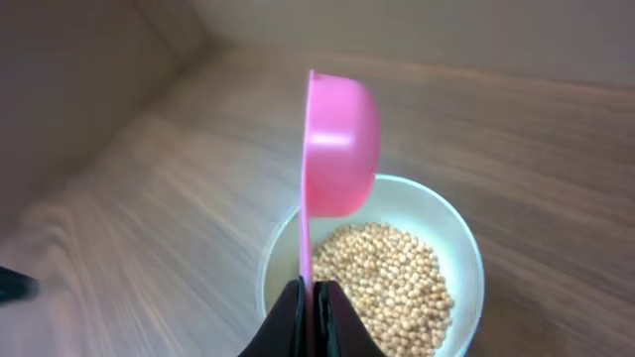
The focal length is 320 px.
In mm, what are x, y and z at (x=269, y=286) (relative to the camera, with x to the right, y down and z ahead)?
(-37, 90, 269)

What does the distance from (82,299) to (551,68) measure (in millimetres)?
721

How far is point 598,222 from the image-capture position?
0.29 meters

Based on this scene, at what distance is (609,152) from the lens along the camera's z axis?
1.044 feet

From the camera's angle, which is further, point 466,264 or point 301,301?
point 466,264

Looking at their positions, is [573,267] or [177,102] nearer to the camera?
[573,267]

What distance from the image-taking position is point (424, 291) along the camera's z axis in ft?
0.87

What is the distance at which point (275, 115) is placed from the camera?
56.9 centimetres

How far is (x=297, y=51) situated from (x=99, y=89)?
18.49 inches

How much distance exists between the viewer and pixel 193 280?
0.43 m

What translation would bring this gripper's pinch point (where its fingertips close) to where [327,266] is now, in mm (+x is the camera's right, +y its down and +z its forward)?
(13, 48, 208)

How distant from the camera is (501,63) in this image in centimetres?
41.6

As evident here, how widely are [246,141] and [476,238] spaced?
0.39 meters

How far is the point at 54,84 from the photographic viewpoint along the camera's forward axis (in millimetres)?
682

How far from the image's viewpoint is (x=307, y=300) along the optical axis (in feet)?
0.27

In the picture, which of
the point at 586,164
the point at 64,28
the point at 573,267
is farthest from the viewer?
the point at 64,28

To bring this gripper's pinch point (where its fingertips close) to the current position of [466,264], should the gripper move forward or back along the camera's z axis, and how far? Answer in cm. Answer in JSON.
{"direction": "forward", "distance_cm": 13.7}

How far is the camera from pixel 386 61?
0.54m

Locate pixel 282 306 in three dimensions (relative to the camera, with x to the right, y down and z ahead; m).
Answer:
(-0.007, 0.030, 0.074)

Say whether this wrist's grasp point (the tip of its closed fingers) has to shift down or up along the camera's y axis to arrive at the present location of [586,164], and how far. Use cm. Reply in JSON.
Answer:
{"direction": "up", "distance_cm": 4.9}

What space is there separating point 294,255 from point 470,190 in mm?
206

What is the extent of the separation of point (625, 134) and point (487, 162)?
127 mm

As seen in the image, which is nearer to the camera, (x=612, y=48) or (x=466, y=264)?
(x=466, y=264)

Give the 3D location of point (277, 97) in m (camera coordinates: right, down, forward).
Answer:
(-0.069, -0.150, 0.599)

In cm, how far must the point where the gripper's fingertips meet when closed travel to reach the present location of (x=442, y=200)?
18.0

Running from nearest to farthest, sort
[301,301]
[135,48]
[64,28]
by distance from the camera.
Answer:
[301,301]
[64,28]
[135,48]

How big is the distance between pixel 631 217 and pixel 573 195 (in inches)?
1.68
